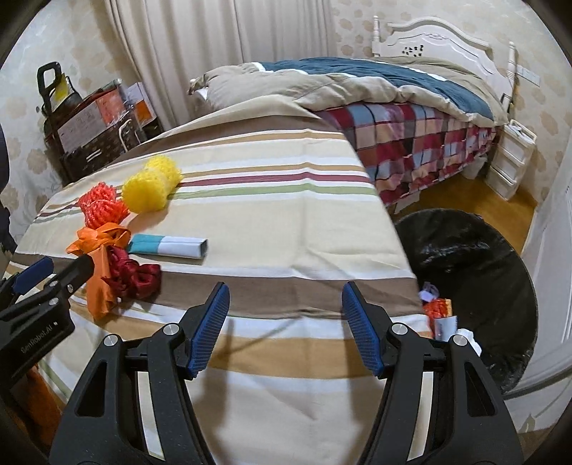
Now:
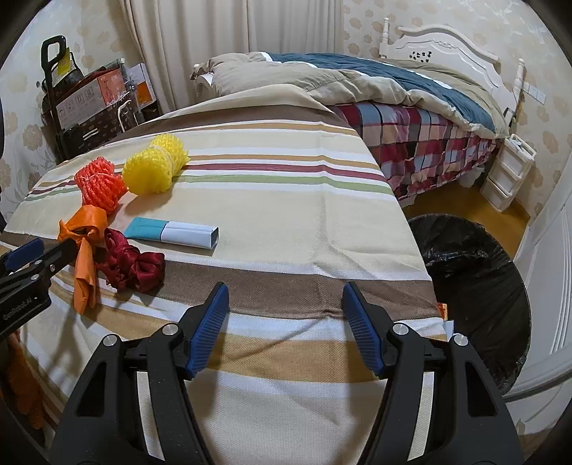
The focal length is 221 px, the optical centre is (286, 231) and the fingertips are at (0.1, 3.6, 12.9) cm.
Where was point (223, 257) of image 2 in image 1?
[212, 265]
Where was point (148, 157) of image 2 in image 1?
[142, 179]
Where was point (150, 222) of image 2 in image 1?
[148, 238]
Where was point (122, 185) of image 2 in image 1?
[121, 209]
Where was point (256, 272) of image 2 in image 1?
[240, 278]
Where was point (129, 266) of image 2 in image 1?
[129, 277]
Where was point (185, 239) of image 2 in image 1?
[178, 251]
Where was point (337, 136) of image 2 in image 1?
[323, 142]
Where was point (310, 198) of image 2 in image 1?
[293, 205]
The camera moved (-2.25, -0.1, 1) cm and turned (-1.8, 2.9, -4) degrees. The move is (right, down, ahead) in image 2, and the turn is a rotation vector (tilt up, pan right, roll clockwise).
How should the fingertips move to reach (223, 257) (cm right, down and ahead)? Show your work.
Same point in image 1: (212, 265)
Lens distortion: too large to triangulate
Depth by eye ~ 14.6 cm
Right of the camera ~ -4.3 cm
Down from the camera ~ 1.8 cm
From the fingertips = (right, down, depth) - fingertips = (-4.3, 1.8, 14.6) - (0.1, 3.6, 12.9) = (-4.4, -1.8, 1.7) cm
Between the fingers? no
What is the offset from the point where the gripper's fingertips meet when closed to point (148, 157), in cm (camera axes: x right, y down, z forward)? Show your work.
Same point in image 1: (142, 179)
Lens distortion: too large to triangulate
Depth by eye ~ 16.4 cm
Right of the camera ~ -12.5 cm
Down from the camera ~ -6.7 cm
From the fingertips = (right, down, depth) - fingertips = (-12.5, -6.7, 16.4) - (0.1, 3.6, 12.9) = (-12.6, -10.3, 3.5) cm
Between the fingers? no
